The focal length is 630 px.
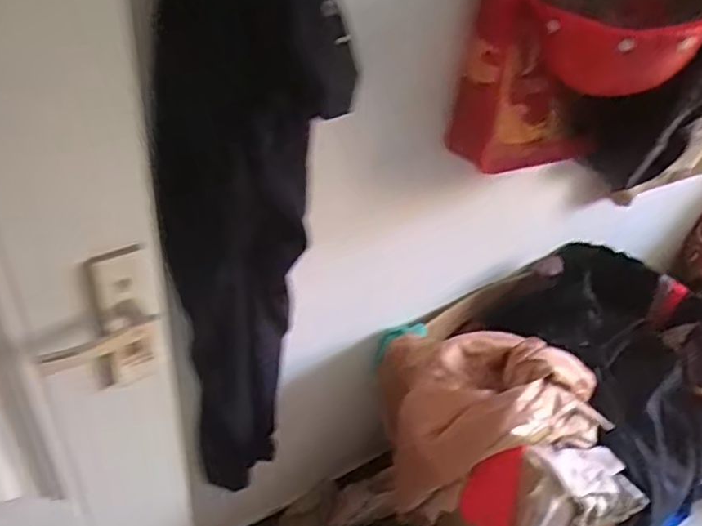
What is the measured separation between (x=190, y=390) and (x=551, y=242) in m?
0.846

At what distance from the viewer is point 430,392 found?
1.125 metres

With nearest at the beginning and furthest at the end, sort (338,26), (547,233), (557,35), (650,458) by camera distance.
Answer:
(338,26), (557,35), (650,458), (547,233)

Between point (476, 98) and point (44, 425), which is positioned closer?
point (44, 425)

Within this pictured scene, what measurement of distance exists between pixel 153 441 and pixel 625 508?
0.898 meters

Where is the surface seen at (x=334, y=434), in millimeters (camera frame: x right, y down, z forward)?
(-36, 396, 1449)

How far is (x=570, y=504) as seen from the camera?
3.708 feet

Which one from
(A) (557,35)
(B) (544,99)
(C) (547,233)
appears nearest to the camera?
(A) (557,35)

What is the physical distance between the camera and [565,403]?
1.136m

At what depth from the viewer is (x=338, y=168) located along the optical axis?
3.246 ft

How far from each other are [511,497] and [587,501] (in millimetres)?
191

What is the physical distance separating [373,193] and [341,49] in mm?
435

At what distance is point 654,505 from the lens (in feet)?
4.058

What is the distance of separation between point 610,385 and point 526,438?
0.361 m

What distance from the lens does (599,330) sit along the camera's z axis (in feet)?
4.431

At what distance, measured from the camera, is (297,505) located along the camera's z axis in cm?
151.9

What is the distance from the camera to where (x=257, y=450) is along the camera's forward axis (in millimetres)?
1169

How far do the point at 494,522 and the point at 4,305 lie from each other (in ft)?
2.826

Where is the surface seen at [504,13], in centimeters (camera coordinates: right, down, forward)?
(20.7, -33.4, 83.8)

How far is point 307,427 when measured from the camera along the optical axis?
1390 mm

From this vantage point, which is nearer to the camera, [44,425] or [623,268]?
[44,425]

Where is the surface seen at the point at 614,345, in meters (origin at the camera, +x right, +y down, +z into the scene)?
(0.573, 0.178, 1.339)

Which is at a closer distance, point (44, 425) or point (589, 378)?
point (44, 425)
